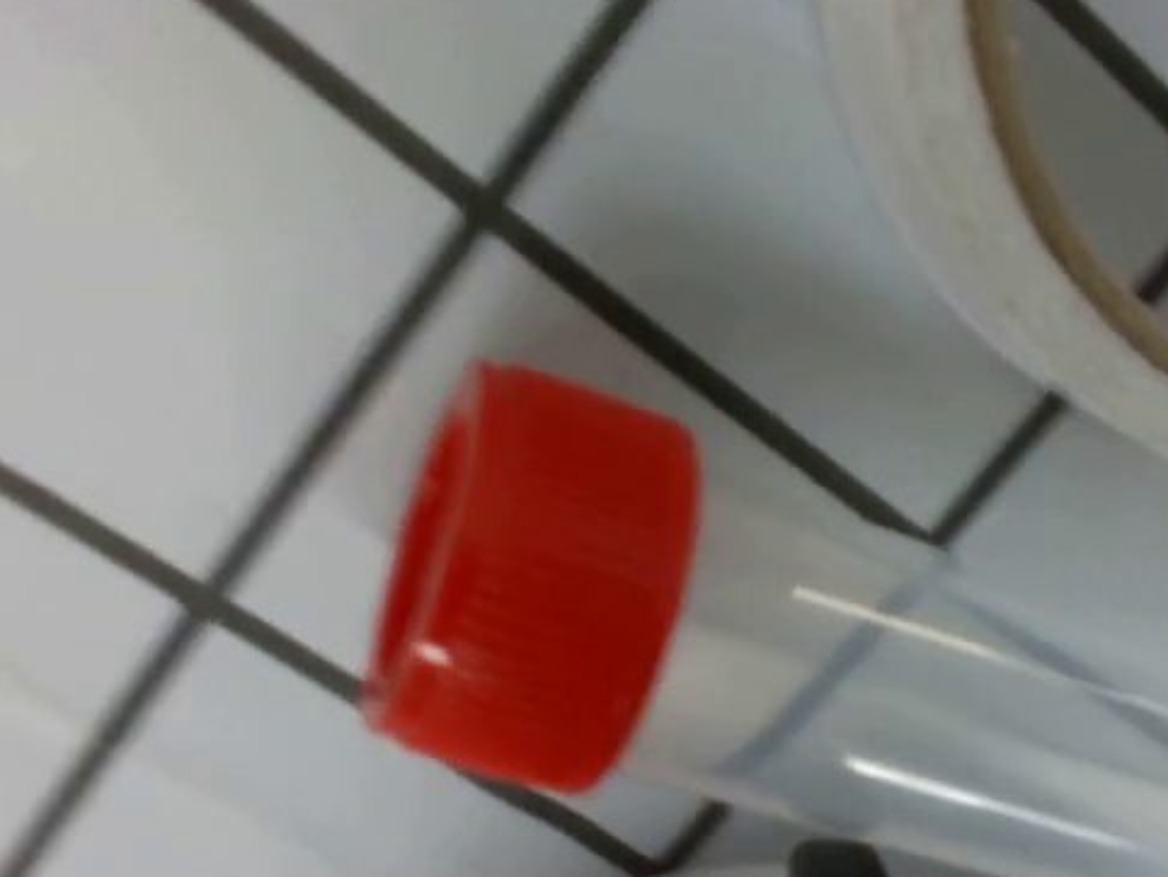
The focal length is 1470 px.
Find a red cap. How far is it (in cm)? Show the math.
Position in the image: (531, 577)
Edges: (475, 771), (598, 393)
Span in the image = √((598 − 475)² + (771 − 393)²) = 398 px
True span ≈ 2.7 cm
Distance = focal length × true span ÷ span in the image = 1470 × 2.7 ÷ 398 = 10.0 cm
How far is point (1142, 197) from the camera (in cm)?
12.0
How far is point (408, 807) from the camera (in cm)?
12.8
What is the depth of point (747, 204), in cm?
11.5
